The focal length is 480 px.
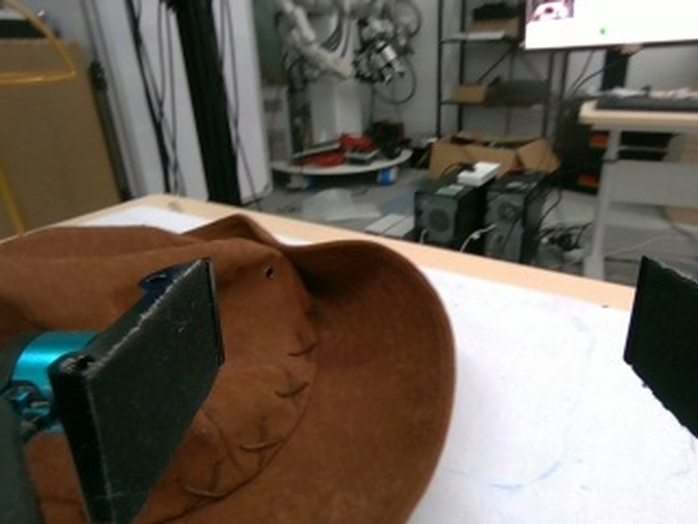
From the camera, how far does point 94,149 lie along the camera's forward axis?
1.966 metres

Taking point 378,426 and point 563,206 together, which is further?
point 563,206

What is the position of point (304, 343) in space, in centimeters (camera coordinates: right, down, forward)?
(-2.8, 5.2, 30.3)

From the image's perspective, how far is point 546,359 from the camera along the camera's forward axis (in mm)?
306

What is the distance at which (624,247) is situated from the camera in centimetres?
205.3

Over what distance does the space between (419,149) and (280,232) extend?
9.441 feet

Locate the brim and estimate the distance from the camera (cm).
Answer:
[369, 328], 30.0 cm

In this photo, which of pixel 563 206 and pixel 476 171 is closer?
pixel 476 171

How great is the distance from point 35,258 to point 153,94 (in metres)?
1.269

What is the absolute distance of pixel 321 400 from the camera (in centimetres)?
26.3

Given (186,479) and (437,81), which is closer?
(186,479)

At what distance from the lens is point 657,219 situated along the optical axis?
90.82 inches

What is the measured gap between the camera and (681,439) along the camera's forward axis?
0.238 meters

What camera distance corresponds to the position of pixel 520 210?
166.7cm

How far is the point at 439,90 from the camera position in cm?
309.8

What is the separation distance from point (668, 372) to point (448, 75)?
3.554 meters

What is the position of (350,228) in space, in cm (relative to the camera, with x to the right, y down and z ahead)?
(1.0, -16.9, 236.9)

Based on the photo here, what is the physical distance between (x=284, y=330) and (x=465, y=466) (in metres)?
0.132
